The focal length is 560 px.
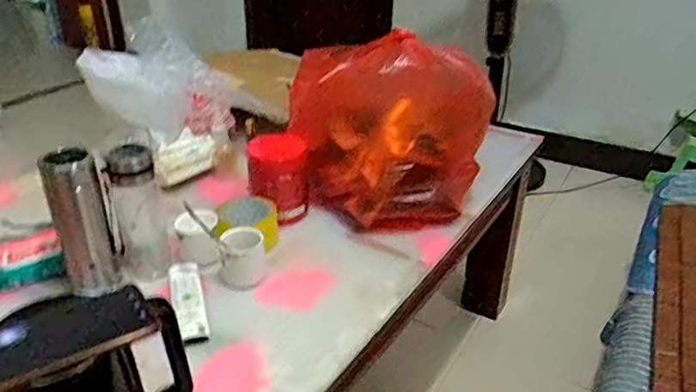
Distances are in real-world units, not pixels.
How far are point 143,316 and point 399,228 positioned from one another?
529 mm

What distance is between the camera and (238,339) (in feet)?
2.36

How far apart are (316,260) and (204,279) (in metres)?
0.19

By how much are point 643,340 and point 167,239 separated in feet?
2.41

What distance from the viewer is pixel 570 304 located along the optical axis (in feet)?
5.09

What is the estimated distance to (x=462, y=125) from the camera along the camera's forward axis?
967 millimetres

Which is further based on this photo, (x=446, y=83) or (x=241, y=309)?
(x=446, y=83)

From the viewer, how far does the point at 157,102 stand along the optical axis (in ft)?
3.67

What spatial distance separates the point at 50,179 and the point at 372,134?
0.50 m

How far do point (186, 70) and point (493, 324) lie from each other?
1.00 metres

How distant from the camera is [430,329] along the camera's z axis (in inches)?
60.37

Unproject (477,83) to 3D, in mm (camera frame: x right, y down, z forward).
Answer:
(224, -194, 972)

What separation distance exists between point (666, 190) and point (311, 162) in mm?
811

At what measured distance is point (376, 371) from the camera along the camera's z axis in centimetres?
156.3

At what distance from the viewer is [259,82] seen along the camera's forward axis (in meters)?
1.52

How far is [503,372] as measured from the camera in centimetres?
149.4

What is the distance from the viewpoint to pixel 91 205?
0.77m

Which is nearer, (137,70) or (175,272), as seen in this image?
(175,272)

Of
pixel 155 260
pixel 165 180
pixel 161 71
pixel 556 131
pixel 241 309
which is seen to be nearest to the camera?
pixel 241 309

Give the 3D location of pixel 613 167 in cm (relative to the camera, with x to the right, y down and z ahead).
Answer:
(111.1, -12.1, 234.8)

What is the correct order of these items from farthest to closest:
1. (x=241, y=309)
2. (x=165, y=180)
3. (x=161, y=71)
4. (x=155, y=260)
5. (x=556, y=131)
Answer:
(x=556, y=131)
(x=161, y=71)
(x=165, y=180)
(x=155, y=260)
(x=241, y=309)

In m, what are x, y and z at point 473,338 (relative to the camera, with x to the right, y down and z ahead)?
(0.342, 0.386, 1.521)
